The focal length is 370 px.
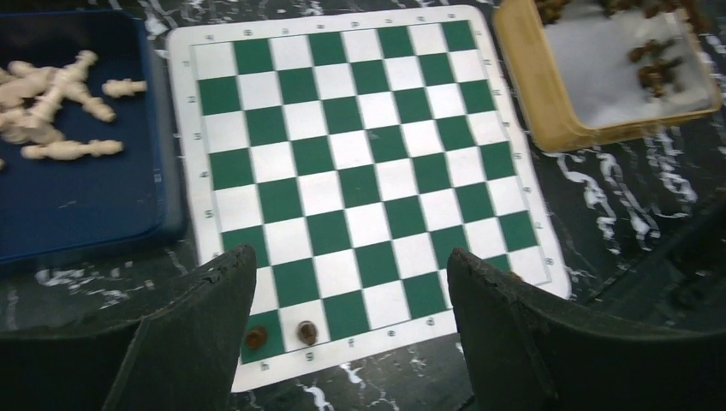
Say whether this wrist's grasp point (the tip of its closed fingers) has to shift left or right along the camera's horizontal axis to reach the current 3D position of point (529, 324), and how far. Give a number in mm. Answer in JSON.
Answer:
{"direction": "right", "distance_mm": 40}

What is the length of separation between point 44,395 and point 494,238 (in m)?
0.36

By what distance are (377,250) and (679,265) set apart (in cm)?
33.1

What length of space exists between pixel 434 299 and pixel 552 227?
0.15 meters

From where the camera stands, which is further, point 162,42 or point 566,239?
point 566,239

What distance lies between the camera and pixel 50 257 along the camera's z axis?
256 millimetres

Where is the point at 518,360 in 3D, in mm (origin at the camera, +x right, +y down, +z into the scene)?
(38, 35, 86)

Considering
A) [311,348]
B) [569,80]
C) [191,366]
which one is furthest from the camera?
[569,80]

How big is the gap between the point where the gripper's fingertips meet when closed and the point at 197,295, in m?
0.07

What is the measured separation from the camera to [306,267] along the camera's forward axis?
0.33 m

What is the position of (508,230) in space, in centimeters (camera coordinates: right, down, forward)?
(15.1, 2.1, 36.5)

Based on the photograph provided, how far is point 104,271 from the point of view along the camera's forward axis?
0.30 meters

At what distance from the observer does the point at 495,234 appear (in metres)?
0.36

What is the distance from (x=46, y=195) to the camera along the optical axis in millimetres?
301

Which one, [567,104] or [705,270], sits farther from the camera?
[705,270]

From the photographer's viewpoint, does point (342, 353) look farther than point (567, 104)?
No

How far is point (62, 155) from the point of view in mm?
298

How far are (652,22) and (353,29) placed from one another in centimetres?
34.9

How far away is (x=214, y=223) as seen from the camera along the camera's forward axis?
0.32 m

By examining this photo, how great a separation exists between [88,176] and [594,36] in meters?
0.55

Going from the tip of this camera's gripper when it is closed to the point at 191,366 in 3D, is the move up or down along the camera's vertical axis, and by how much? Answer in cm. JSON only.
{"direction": "down", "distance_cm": 2.2}

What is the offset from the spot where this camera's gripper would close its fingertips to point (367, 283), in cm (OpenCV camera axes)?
(1.3, 4.9, 18.1)

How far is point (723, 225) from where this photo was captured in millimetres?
404

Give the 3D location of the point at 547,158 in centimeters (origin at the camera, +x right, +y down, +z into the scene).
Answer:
(20.3, -5.3, 39.1)

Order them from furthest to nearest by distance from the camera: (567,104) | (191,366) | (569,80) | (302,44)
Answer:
(569,80) → (302,44) → (567,104) → (191,366)

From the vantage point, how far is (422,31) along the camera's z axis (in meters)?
0.40

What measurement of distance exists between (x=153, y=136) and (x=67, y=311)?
15.6cm
